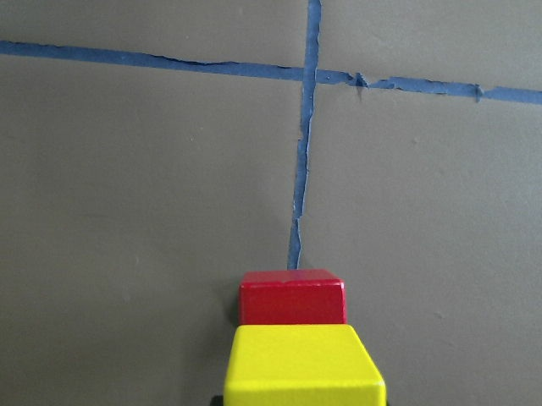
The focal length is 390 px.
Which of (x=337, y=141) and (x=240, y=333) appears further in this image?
(x=337, y=141)

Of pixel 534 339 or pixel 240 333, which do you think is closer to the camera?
pixel 240 333

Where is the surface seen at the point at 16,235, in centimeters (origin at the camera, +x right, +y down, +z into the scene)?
(-17.8, 2.1, 27.4)

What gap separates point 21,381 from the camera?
270mm

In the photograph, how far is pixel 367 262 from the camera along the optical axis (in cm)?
28.2

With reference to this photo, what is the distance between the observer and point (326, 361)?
0.146 metres

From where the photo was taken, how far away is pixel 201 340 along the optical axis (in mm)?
275

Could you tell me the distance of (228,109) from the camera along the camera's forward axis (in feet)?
0.928

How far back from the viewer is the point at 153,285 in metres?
0.276

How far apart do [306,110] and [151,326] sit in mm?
189

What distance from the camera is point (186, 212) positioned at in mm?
279

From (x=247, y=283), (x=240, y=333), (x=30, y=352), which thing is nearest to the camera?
(x=240, y=333)

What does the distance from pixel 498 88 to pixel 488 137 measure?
1.49 inches

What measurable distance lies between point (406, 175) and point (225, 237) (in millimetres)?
137

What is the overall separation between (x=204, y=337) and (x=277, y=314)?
0.091m

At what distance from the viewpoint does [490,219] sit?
0.939ft

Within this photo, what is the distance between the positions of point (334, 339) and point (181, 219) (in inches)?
6.05

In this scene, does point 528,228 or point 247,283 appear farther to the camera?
point 528,228

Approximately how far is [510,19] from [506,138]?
0.091 m

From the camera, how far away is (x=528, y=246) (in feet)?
0.940

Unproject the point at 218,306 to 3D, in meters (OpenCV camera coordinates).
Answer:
(-0.037, 0.071, 0.277)

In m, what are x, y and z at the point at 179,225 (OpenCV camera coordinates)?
(-0.065, 0.014, 0.278)

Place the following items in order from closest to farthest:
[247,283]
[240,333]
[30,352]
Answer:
[240,333] < [247,283] < [30,352]
